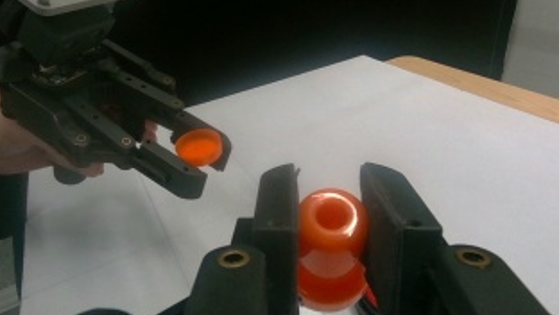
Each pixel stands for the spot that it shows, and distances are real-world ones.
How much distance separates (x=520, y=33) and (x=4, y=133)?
5.843ft

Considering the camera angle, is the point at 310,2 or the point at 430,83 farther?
the point at 310,2

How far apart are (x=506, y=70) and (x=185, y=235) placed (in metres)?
1.739

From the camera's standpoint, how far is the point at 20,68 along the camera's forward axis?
219 millimetres

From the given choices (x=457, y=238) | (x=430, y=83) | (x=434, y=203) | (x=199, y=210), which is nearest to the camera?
(x=457, y=238)

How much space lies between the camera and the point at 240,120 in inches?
18.92

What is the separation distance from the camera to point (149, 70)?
0.854 ft

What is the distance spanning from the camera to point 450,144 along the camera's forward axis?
380 mm

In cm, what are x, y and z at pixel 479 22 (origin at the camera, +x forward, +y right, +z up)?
(141.0, 73.0, 49.4)

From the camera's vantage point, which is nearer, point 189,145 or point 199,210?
point 189,145

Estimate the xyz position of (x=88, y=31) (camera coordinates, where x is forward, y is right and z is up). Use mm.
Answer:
(214, -102, 67)

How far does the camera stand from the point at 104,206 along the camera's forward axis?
363 millimetres

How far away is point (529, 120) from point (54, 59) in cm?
42.3

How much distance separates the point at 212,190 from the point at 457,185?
21.8 centimetres

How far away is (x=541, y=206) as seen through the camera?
0.289 metres

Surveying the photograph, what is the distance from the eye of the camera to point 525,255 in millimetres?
251

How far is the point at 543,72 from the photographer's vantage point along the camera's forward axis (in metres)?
1.514
